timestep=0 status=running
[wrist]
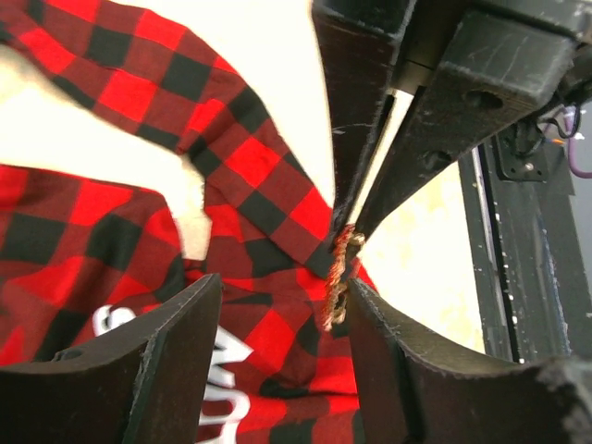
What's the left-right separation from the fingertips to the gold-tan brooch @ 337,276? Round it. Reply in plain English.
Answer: 0.02 m to the right, approximately.
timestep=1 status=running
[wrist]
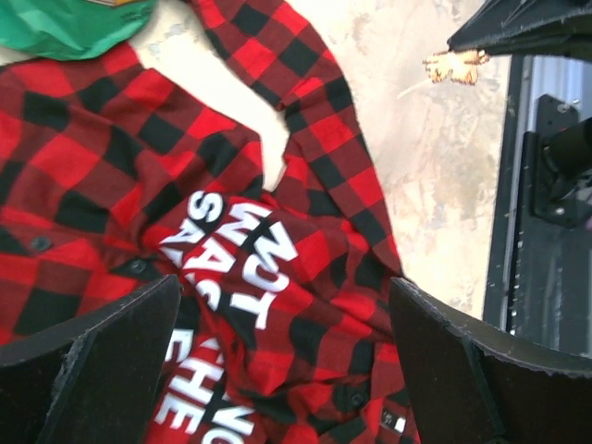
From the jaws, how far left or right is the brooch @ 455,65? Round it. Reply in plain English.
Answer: 0.13 m to the right to line up with the brooch @ 455,65.
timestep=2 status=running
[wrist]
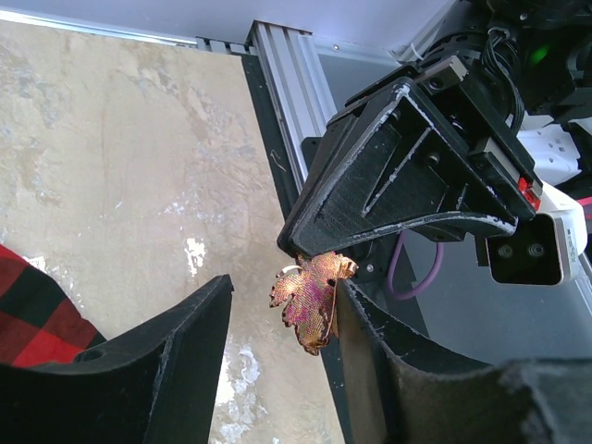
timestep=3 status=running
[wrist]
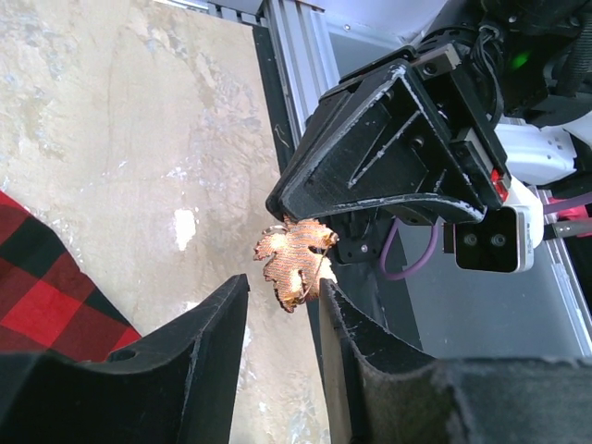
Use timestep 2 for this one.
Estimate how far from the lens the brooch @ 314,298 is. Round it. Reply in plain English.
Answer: 0.15 m or so.
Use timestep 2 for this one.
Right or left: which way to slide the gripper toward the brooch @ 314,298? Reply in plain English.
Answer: Easy: right.
